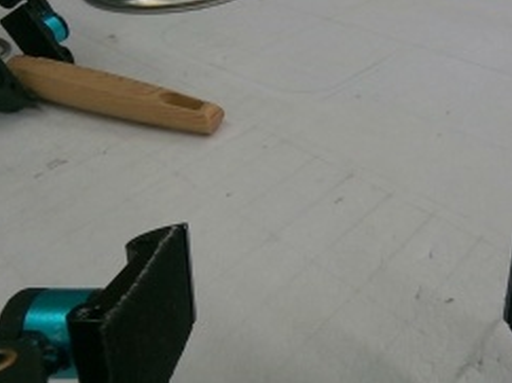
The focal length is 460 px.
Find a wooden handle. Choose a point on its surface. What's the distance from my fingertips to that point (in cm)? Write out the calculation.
Where the fingertips would meet: at (338, 261), depth ≈ 11.2 cm
Wooden handle: at (102, 92), depth ≈ 21.7 cm
Forward = object depth − fingertip depth = 21.7 − 11.2 = 10.5 cm
Right of the fingertips ≈ -10.3 cm
Down from the fingertips ≈ -7.4 cm
Distance = √(forward² + right² + down²) = √(10.5² + (-10.3)² + (-7.4)²) = 16.5 cm
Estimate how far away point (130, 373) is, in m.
0.069
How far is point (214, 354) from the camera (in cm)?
13.4
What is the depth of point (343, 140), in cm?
21.2
